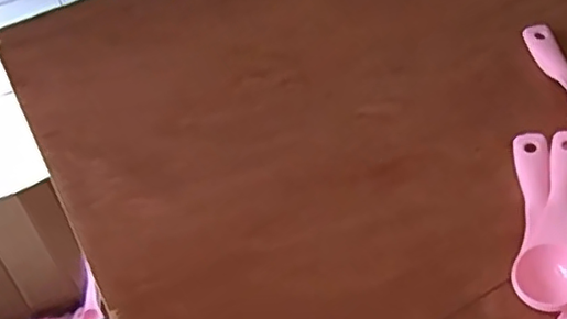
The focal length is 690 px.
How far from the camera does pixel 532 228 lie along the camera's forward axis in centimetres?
38.2

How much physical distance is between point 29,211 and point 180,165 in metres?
0.658

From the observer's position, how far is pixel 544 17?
19.68 inches

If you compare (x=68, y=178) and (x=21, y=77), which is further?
(x=21, y=77)

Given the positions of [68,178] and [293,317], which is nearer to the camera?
[293,317]

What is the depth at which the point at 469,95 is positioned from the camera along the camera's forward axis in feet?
1.514

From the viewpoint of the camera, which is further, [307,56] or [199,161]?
[307,56]

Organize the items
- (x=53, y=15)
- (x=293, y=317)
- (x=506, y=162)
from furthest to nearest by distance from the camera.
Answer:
(x=53, y=15) > (x=506, y=162) > (x=293, y=317)

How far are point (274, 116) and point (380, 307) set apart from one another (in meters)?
0.151

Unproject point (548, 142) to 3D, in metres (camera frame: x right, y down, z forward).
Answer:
(0.165, -0.011, 0.419)

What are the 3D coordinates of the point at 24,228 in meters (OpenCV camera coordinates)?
(-0.377, 0.100, 1.025)

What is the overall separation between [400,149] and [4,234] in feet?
2.492

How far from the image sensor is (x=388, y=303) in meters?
0.381

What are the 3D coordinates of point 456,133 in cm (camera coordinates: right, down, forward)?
(11.3, -1.7, 44.4)

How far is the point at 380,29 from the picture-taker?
500mm

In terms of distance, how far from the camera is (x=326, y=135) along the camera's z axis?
45.3 cm

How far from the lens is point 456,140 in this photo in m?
0.441

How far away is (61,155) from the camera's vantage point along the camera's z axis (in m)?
0.444

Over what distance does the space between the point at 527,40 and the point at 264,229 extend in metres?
0.234

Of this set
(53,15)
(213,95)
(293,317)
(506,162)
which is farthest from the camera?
(53,15)

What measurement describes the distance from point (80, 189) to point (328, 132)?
16.0 centimetres

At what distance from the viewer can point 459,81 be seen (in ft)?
1.542

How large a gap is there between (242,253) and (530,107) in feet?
0.693
